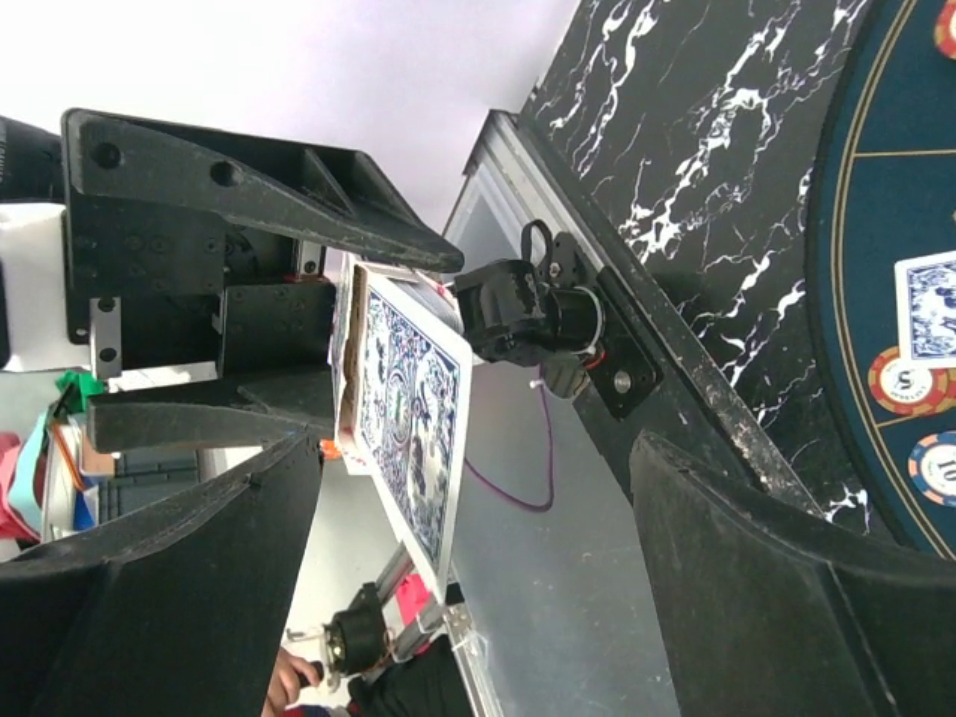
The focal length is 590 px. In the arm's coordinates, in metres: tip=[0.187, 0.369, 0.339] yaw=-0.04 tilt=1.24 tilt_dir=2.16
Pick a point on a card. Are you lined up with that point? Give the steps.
Card: pixel (923, 277)
Spot straight below the gripper: (472, 442)
Offset right in the image ≈ -0.026 m (as if seen from straight overhead; perspective puts the point's pixel right of the landing spot)
Offset up in the image ≈ 0.073 m
Image right, in the arm's axes = (cos(yaw), sin(yaw)) = (cos(-0.04), sin(-0.04)) = (0.999, -0.040)
Image up, in the arm's axes = (-sin(yaw), cos(yaw)) = (0.040, 0.999)
Move = offset right × image right + offset up × image up = -0.026 × (0.999, -0.040) + 0.073 × (0.040, 0.999) = (-0.023, 0.074) m
New position = tip + move = (0.187, 0.369) + (-0.023, 0.074) = (0.164, 0.443) m
Length of the move = √((-0.023)² + 0.074²) = 0.077 m
Lined up (within 0.02 m)? 0.077 ≥ 0.02, so no
